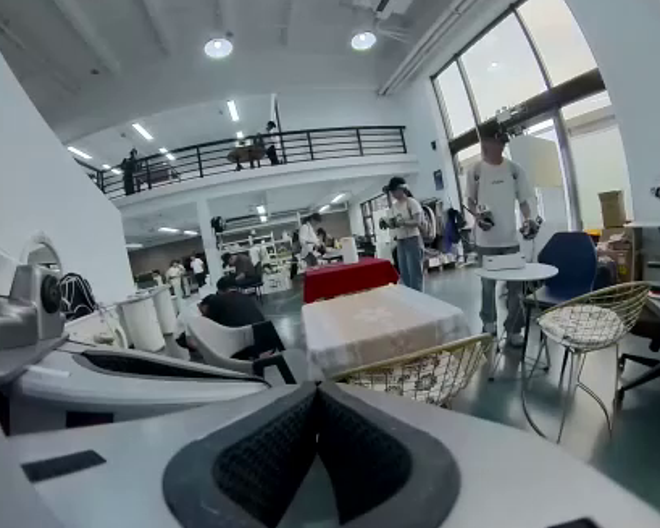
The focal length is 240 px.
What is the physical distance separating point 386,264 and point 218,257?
12.848 feet

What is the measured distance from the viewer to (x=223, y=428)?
2.40 inches

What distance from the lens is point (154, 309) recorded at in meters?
2.712

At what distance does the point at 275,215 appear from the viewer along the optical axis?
562.7cm

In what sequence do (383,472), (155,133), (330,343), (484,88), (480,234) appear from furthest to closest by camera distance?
(155,133), (484,88), (480,234), (330,343), (383,472)

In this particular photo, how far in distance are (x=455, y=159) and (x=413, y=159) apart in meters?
1.018

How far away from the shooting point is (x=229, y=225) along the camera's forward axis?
5.331 meters

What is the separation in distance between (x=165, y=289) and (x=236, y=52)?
15.737 ft

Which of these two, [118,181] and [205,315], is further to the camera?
[118,181]

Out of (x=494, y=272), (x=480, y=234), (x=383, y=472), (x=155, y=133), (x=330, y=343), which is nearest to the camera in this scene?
(x=383, y=472)

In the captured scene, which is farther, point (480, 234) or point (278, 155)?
point (278, 155)

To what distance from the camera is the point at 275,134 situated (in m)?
4.924

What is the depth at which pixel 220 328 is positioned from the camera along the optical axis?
1.147 m

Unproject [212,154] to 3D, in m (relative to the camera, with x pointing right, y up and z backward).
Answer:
(-2.619, 2.468, -4.801)

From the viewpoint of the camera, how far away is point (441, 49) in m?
3.850

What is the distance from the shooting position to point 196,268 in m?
4.719

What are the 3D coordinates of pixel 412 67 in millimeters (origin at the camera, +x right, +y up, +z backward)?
(1910, 4450, -4481)

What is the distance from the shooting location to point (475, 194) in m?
1.531

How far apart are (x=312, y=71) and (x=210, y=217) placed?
3.999m

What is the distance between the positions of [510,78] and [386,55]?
10.087ft

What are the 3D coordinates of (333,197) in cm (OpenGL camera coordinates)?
(8.7, 164.0, -588.0)

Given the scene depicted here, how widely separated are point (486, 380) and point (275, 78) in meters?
6.185

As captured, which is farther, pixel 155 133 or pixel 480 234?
pixel 155 133
